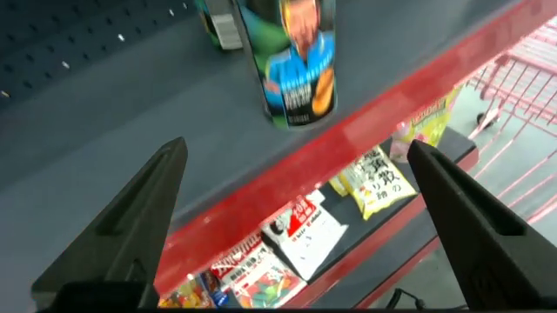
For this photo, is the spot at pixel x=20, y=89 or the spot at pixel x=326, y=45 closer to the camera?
spot at pixel x=326, y=45
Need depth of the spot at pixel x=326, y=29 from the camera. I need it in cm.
17.8
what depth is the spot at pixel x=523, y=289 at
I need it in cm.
6.8
